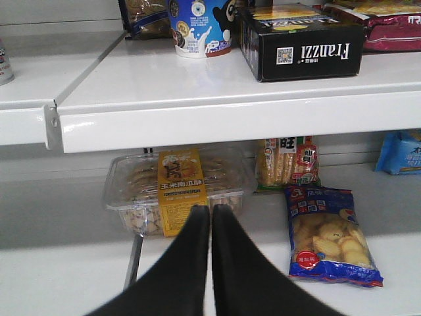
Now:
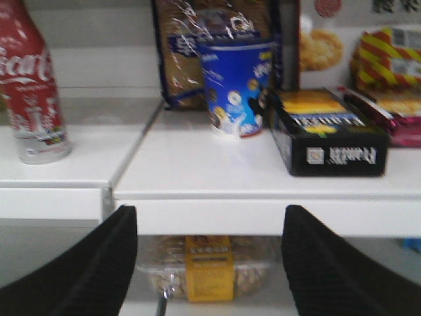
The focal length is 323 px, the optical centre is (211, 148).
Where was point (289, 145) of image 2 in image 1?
[257, 47]
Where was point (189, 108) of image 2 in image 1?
[153, 36]
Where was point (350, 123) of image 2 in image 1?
[323, 21]
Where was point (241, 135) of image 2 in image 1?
[206, 53]
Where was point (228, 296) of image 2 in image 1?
hidden
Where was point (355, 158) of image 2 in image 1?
[326, 55]
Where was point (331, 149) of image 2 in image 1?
[303, 48]
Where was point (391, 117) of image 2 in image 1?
[367, 18]
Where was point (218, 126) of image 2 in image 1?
[181, 44]
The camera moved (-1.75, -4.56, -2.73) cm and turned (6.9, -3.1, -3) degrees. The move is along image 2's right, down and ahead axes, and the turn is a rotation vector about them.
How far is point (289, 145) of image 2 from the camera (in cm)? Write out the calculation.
In image 1: (257, 47)
Lens distortion: small
With the camera's turn undone = (257, 47) rotated by (-6.9, 3.1, 3) degrees = (278, 91)
Disparity in y = 91 - 145 = -54 px
Pixels from centre = 91 - 148 = -57 px
Depth = (focal length * move down - pixels from centre * move ahead) / disparity = (323 * (-4.56) - (-57) * (-2.73)) / (-54) = (-1472.88 - 155.61) / (-54) = -1628.49 / (-54) = 30.2 cm
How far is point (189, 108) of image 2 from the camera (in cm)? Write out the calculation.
In image 1: (153, 36)
Lens distortion: small
With the camera's turn undone = (153, 36) rotated by (-6.9, 3.1, 3) degrees = (177, 76)
Disparity in y = 76 - 108 = -32 px
Pixels from centre = 76 - 148 = -72 px
Depth = (focal length * move down - pixels from centre * move ahead) / disparity = (323 * (-4.56) - (-72) * (-2.73)) / (-32) = (-1472.88 - 196.56) / (-32) = -1669.44 / (-32) = 52.2 cm
